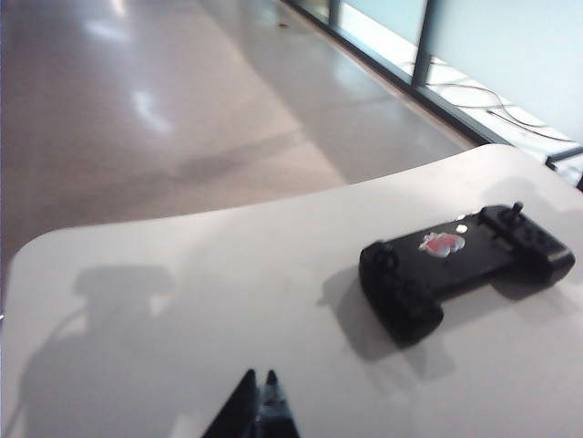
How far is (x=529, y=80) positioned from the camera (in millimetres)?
1721

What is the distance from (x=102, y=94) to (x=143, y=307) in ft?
7.877

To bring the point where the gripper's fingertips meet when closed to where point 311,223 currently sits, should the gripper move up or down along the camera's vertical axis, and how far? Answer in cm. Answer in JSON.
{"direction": "up", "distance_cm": 3.4}

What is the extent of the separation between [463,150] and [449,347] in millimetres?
1826

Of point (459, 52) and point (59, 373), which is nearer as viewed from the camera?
point (59, 373)

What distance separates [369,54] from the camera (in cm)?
281.9

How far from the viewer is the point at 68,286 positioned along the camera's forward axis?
44.6 centimetres

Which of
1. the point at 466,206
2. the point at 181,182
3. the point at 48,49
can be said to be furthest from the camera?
the point at 48,49

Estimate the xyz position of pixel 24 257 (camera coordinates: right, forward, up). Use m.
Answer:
(-0.313, 0.473, -0.043)

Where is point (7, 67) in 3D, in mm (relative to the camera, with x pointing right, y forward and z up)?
(-1920, 2719, 1002)

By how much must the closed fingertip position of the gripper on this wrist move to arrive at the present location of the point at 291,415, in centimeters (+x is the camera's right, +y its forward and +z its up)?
(0.2, 25.8, -12.8)

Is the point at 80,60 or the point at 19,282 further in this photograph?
the point at 80,60

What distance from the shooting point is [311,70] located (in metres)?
2.762

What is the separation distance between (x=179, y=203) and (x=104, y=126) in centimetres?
81.3

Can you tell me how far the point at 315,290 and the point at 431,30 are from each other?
2194 millimetres

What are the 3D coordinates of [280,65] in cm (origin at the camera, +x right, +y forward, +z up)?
(-13.0, 282.2, 105.4)

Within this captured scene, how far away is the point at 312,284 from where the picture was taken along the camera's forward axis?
18.14 inches

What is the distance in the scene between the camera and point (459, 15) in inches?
79.35

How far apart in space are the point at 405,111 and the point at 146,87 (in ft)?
5.116

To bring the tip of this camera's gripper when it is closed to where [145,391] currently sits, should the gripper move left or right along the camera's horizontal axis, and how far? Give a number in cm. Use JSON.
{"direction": "left", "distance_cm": 12.5}

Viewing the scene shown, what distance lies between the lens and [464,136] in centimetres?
212.5

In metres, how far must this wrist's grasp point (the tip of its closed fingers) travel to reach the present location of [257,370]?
0.306

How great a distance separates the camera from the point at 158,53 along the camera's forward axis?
2.924 m

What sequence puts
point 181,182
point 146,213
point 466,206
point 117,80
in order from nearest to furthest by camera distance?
1. point 466,206
2. point 146,213
3. point 181,182
4. point 117,80

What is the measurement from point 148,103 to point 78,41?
122.4 cm

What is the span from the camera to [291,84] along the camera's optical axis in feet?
8.522

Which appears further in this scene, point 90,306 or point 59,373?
point 90,306
